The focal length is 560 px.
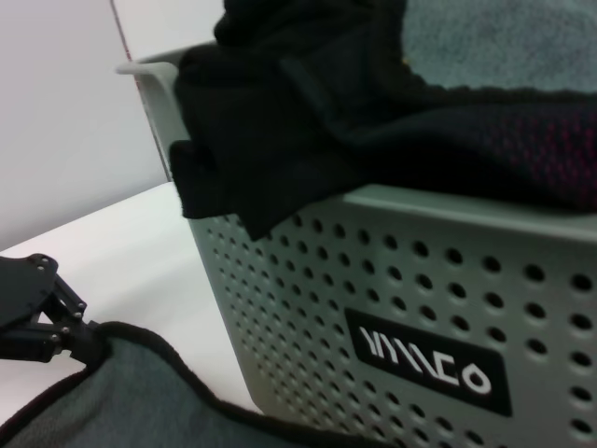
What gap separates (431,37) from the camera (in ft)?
0.542

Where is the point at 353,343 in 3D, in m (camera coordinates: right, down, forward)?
(0.018, 0.043, 0.206)

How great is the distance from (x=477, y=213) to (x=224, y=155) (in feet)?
0.251

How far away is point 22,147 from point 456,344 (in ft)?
2.263

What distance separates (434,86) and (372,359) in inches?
3.84

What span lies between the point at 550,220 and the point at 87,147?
74.0cm

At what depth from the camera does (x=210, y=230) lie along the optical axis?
27.2cm

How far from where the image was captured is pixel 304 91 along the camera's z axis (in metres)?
0.167

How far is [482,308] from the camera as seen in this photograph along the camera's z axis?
0.491ft

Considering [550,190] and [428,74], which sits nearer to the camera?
[550,190]

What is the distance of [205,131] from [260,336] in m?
0.129

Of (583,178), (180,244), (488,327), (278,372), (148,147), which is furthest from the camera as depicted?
(148,147)

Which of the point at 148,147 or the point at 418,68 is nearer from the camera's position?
the point at 418,68

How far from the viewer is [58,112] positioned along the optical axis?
73.5 cm

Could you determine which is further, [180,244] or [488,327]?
[180,244]

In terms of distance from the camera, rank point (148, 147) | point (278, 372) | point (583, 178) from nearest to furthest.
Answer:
point (583, 178) → point (278, 372) → point (148, 147)

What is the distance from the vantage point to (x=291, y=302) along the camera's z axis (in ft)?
0.752

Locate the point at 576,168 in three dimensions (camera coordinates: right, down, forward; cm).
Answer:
(5.6, -1.2, 11.9)

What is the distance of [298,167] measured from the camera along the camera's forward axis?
0.163 metres

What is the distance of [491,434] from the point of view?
168mm

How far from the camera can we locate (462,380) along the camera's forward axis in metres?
0.167

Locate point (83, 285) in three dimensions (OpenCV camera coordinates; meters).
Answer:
(-0.227, 0.061, 0.583)

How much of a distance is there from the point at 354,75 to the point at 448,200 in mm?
51
